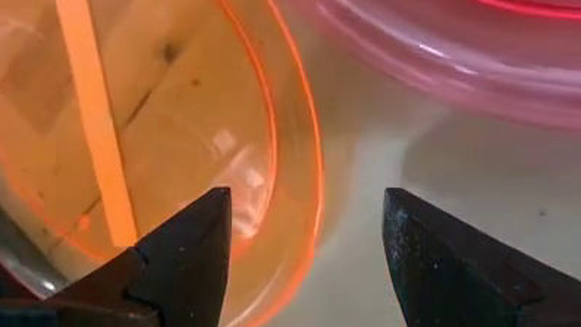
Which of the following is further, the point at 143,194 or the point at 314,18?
the point at 143,194

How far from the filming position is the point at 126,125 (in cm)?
14.2

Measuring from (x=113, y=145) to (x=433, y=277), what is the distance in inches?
4.15

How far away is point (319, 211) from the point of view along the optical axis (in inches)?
5.02

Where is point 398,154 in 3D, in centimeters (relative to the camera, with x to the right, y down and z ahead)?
(2.5, -0.2, 11.3)

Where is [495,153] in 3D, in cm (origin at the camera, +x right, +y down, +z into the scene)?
(4.4, -0.2, 10.4)

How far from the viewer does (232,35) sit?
11.6 centimetres

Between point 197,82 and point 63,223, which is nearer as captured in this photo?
point 197,82

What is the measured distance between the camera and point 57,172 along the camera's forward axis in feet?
0.53

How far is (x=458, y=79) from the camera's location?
3.96 inches

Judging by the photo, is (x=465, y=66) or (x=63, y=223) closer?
(x=465, y=66)

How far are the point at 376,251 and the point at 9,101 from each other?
0.13m

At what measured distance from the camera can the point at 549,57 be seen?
0.09 metres

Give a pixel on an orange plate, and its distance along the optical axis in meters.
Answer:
(91, 93), 0.142 meters

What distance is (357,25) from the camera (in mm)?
104

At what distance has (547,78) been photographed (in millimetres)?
94

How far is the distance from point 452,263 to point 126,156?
0.11 m
